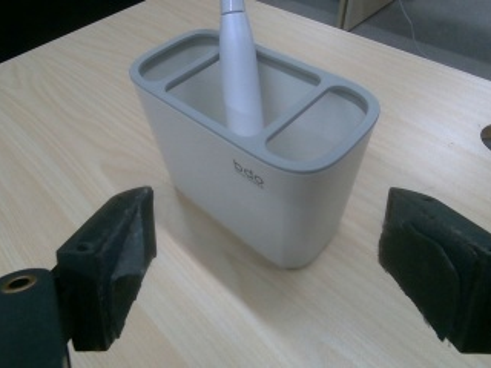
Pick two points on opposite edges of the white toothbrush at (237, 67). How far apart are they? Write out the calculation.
Physical span ≈ 2.2 cm
Edges: (222, 69), (257, 66)
Span in the image = √((257 − 222)² + (69 − 66)²) = 35 px
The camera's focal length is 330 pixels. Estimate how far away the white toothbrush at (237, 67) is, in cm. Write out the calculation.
Distance = focal length × physical span / span in the image = 330 × 2.2 / 35 = 20.7 cm
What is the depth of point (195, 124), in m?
0.18
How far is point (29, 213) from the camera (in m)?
0.29
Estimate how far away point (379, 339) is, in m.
0.21
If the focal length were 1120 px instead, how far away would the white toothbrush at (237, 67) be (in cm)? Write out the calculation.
Distance = focal length × physical span / span in the image = 1120 × 2.2 / 35 = 70.4 cm
